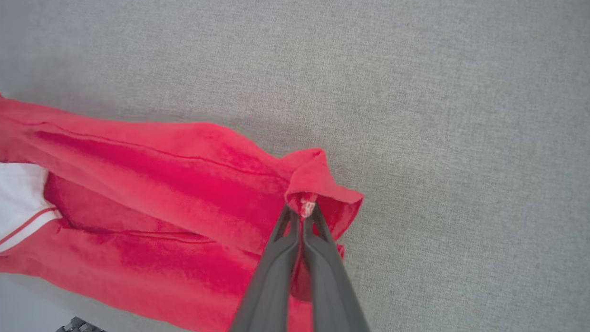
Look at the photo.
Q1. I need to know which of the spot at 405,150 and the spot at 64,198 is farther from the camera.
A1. The spot at 64,198 is the more distant one.

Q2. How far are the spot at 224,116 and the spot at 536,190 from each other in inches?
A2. I'd say 10.3 in.

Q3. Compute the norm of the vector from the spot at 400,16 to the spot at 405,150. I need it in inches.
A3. About 5.0 in apart.

